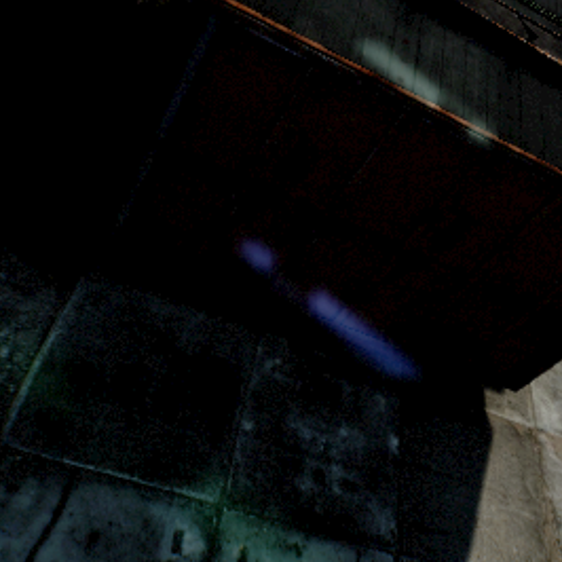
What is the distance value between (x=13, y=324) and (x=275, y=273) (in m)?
2.49

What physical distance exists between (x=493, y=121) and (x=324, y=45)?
166 centimetres

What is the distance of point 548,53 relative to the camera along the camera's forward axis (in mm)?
6201

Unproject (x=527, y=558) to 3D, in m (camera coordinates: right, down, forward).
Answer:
(2.80, 3.04, 7.71)

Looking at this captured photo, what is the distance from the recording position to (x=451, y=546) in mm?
7416

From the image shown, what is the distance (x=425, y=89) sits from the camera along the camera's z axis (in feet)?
17.8

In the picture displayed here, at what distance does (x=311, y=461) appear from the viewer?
23.9 feet

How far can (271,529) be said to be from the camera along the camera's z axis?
6771 mm

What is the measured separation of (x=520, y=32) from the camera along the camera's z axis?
6.21m

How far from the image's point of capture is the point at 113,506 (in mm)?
6348

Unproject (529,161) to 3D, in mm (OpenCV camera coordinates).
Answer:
(2208, -1066, 5629)

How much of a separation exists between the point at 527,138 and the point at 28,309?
16.2 feet

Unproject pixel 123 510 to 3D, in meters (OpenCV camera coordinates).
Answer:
(-1.26, 1.87, 6.36)

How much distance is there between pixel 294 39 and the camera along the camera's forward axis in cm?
508

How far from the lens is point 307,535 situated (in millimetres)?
6869
